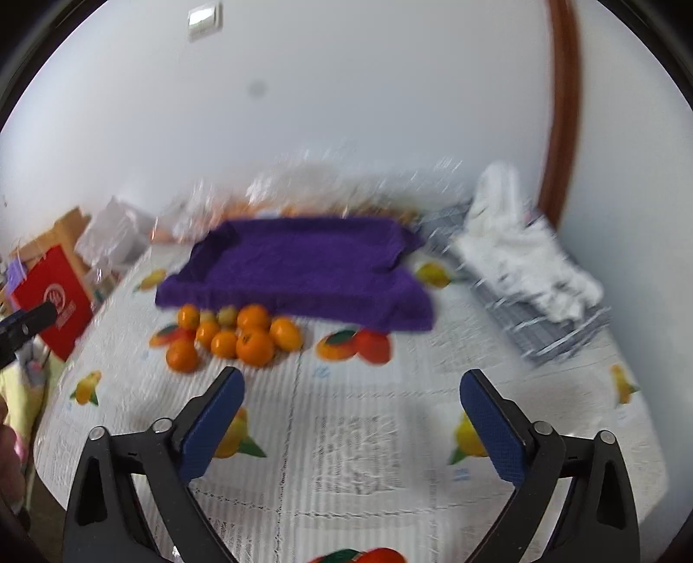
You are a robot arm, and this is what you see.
(1) Give the depth of the point at column 556, row 346 relative to the camera. (Unit: centimetres) Return JSON.
Solution: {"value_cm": 24.2}
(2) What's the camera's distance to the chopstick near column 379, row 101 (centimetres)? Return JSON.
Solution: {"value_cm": null}
(3) Does the photo show a purple towel? Return JSON.
Solution: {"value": true}
